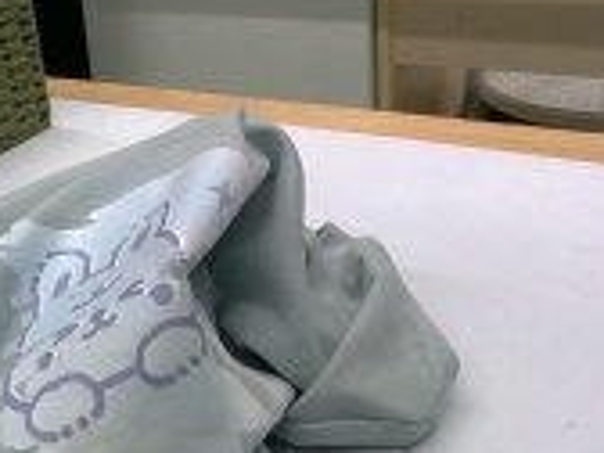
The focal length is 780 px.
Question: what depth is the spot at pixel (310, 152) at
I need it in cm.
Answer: 50 centimetres, roughly.

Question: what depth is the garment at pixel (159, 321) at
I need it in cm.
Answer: 20 centimetres, roughly.

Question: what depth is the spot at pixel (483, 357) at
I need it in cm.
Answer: 31 centimetres, roughly.

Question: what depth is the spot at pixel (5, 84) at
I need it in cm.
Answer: 52 centimetres, roughly.

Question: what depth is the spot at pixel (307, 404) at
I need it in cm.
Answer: 26 centimetres, roughly.

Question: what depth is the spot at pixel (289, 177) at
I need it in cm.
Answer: 26 centimetres, roughly.

